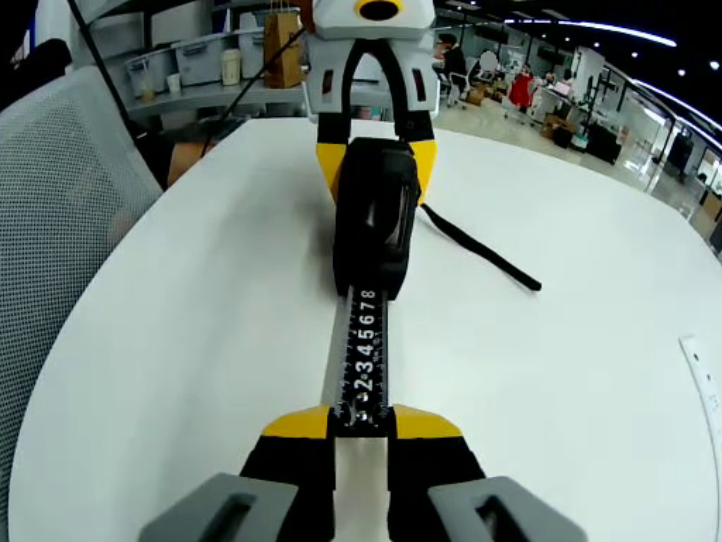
**I need to know which is nearer the camera, the surface at (553, 150) or the surface at (133, 381). Reply in plain English.**
The nearer one is the surface at (133, 381).

**Which is the more faraway one, the blade seen at (361, 349) or the surface at (460, 305)? Reply in plain English.**
Probably the surface at (460, 305).

**At what distance from the camera does the surface at (502, 33) appear? Report lengths in cm. Reply in plain English.**
353.4 centimetres or so.

